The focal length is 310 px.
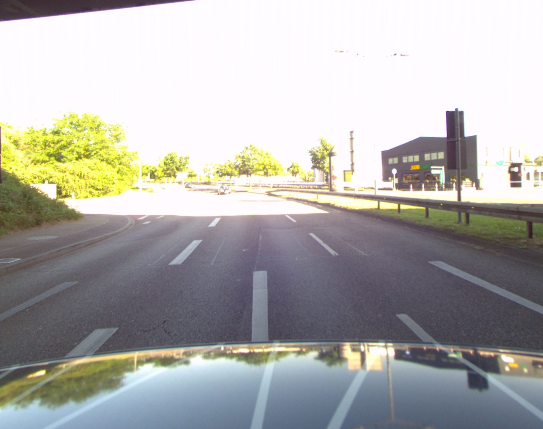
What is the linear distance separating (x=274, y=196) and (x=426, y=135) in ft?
90.7

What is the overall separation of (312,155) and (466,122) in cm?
4696

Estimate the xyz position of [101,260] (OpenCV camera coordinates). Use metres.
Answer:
(-4.15, 1.09, 7.88)

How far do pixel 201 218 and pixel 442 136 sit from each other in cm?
4170

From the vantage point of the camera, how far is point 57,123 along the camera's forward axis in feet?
168

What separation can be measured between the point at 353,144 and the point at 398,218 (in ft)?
44.1

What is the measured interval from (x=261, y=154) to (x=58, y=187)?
29570 millimetres

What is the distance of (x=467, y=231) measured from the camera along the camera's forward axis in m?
8.29

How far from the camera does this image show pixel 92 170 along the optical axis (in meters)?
44.9

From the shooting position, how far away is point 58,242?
9.50 metres

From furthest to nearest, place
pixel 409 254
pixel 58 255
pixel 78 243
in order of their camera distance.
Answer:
pixel 78 243 → pixel 58 255 → pixel 409 254

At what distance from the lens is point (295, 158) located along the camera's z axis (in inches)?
2608

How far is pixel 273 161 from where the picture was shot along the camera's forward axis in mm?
49156

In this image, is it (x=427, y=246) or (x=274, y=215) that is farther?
(x=274, y=215)

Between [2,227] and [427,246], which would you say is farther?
[2,227]

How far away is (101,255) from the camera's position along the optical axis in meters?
8.49

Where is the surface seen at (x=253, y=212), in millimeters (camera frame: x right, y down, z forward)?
(-1015, -178, 18725)

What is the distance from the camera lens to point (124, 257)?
7.92 m

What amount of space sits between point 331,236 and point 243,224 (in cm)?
477

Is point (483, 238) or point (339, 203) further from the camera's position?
point (339, 203)

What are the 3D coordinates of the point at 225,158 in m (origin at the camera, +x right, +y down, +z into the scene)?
(-10.81, -13.56, 73.89)

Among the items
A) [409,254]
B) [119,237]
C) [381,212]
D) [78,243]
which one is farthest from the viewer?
[381,212]

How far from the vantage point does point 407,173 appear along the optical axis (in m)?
51.2
